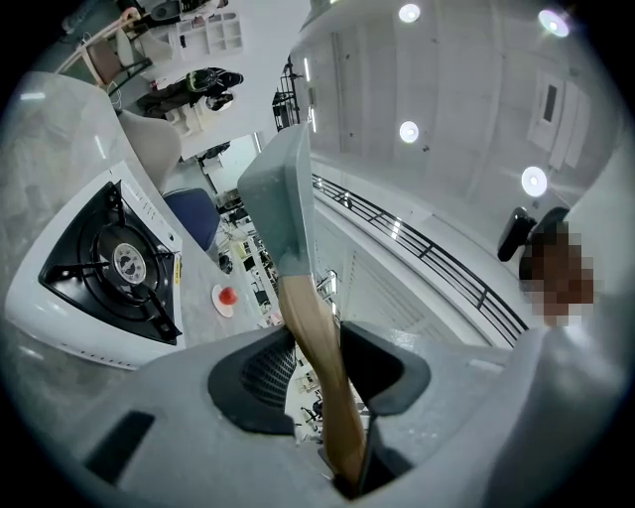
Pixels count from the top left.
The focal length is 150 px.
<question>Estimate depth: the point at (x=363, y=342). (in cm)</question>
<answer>Approximately 7.7 cm</answer>
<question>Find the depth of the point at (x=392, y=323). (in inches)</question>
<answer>Approximately 105.9 in</answer>
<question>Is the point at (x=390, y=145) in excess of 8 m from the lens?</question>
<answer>Nope</answer>
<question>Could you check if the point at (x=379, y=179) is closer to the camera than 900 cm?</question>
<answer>Yep</answer>
